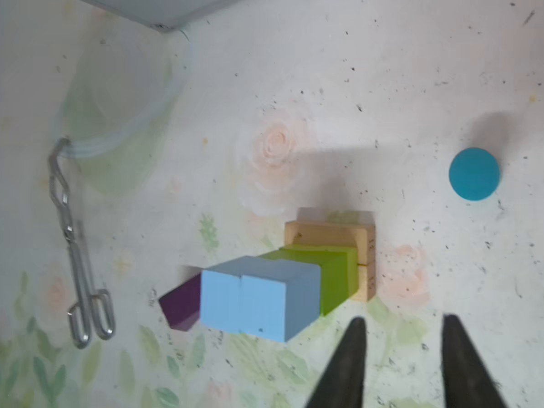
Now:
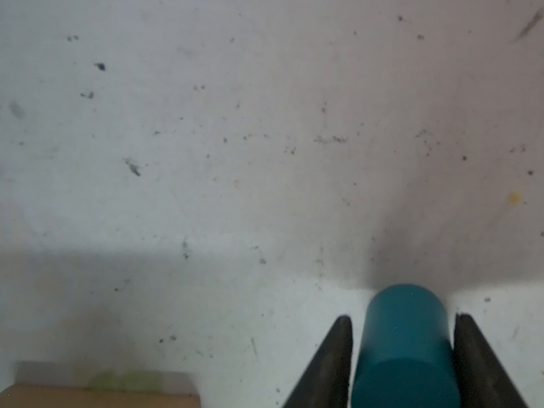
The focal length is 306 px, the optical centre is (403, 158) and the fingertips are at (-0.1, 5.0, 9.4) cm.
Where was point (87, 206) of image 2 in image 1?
[339, 128]
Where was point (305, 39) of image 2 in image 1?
[430, 42]
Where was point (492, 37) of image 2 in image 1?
[511, 26]
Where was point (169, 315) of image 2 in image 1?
[366, 179]
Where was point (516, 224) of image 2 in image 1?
[536, 112]
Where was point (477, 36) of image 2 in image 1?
[504, 27]
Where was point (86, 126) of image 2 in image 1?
[344, 93]
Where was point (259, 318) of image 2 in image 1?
[406, 177]
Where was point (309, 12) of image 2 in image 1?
[431, 31]
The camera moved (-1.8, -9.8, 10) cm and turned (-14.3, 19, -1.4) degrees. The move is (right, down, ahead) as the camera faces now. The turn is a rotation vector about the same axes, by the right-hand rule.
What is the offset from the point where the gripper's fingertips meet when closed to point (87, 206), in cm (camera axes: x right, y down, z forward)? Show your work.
In image 1: (339, 128)
Lens distortion: small
With the camera's turn undone = (339, 128) rotated by (14.3, -19, 1.4) degrees = (213, 32)
Shift in y = 32 − 206 = -174 px
Pixels from centre = 32 − 158 = -126 px
Depth = (focal length × move down − pixels from centre × move ahead) / shift = (306 × (-9.8) − (-126) × 10) / (-174) = (-2998.8 − (-1260)) / (-174) = -1738.8 / (-174) = 10.0 cm
Right of the camera ≈ -10.3 cm
Down from the camera ≈ 1.4 cm
From the fingertips = (right, down, depth) − fingertips = (-10.3, 1.4, 10.0) − (-0.1, 5.0, 9.4) = (-10.2, -3.6, 0.6) cm
Between the fingers? no
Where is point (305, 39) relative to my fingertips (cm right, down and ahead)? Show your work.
In image 1: (430, 42)
Lens distortion: small, but non-square pixels can throw off triangulation
Depth ≈ 9.3 cm
Right of the camera ≈ -3.0 cm
Down from the camera ≈ -3.4 cm
From the fingertips = (right, down, depth) − fingertips = (-3.0, -3.4, 9.3) − (-0.1, 5.0, 9.4) = (-2.9, -8.4, -0.1) cm
Between the fingers? no
